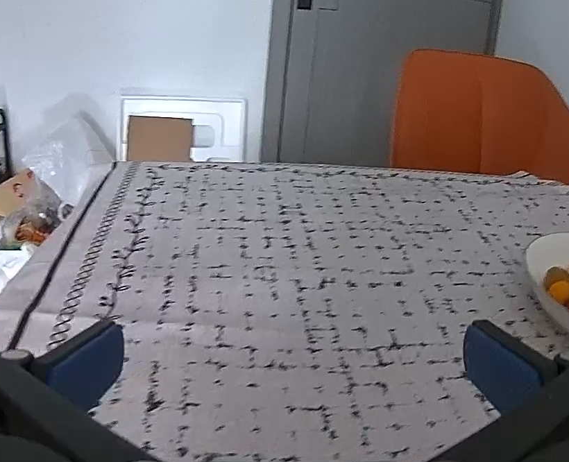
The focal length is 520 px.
Operator: Looking at this photo, what's the depth of the rack near (6,143)?
(A) 1.80 m (B) 0.57 m (C) 1.02 m (D) 0.32 m
Robot: A
Operator: Give the depth of the desk near (274,252) relative to the camera.
(A) 0.84 m (B) 0.48 m
Robot: B
Operator: Now find how far the rack near (6,143) is from point (295,9).
(A) 2.12 m (B) 1.22 m
Robot: B
Operator: Which would the camera see as farther away: point (165,351) or point (388,80)?
(A) point (165,351) (B) point (388,80)
Robot: B
Operator: i need the depth for point (289,390)
(A) 0.33 m (B) 0.61 m
Robot: A
Operator: How far back from the lens is point (515,443)?
(A) 0.07 m (B) 0.22 m (C) 0.10 m (D) 0.15 m
Robot: A
